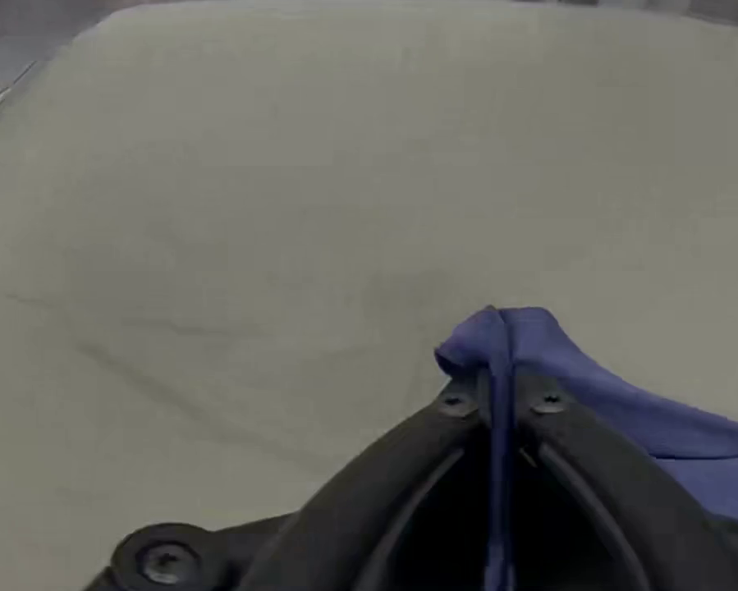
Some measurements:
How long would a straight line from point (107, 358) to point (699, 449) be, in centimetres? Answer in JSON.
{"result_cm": 48.1}
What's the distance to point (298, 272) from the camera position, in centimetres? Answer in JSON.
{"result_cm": 44.4}
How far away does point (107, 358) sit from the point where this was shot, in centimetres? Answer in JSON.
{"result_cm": 39.8}
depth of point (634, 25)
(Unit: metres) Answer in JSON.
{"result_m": 0.791}
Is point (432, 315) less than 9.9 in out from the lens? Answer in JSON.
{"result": false}
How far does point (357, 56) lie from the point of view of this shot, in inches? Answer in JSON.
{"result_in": 28.6}
